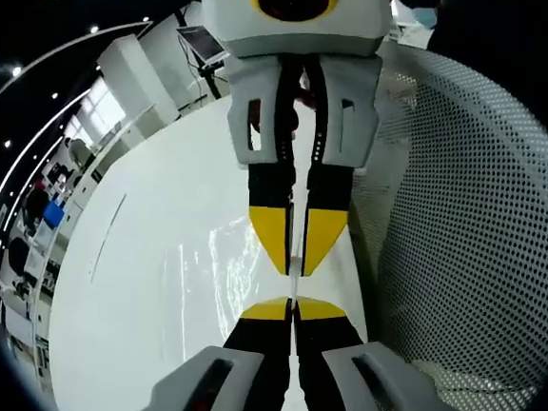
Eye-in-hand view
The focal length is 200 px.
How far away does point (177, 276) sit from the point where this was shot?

248 mm

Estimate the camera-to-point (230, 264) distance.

232 mm

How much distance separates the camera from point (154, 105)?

3460 mm

